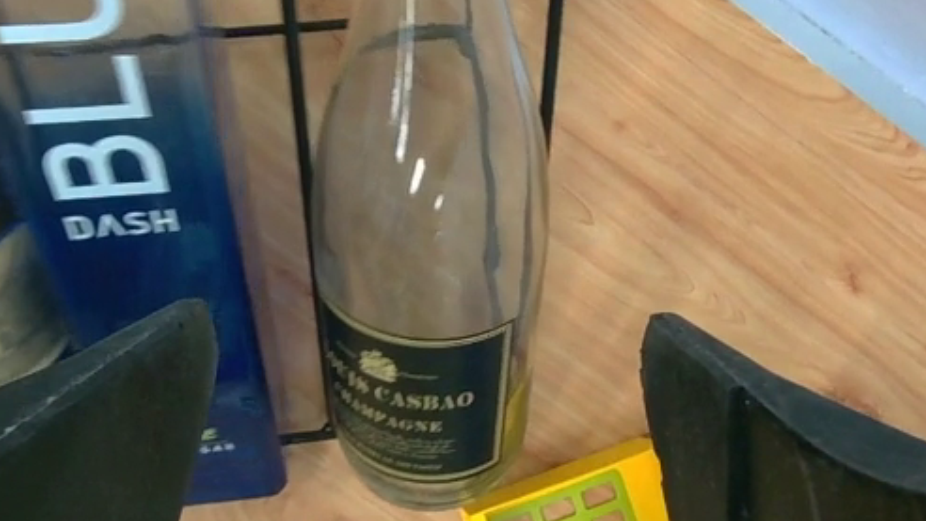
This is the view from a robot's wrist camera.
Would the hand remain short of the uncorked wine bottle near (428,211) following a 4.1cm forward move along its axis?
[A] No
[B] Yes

[B] Yes

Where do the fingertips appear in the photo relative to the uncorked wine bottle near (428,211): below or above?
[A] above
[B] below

[B] below

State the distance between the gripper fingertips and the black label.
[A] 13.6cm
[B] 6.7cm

[A] 13.6cm

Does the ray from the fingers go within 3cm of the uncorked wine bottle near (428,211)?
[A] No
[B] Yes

[A] No

